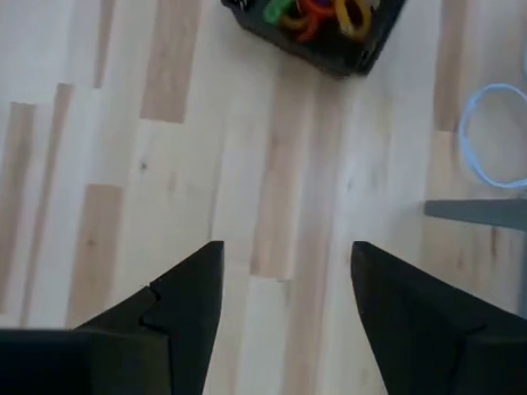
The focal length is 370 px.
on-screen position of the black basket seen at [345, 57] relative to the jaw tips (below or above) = above
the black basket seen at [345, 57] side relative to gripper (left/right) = right
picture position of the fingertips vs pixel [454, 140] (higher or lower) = lower
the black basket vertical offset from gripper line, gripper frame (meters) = 0.053 up
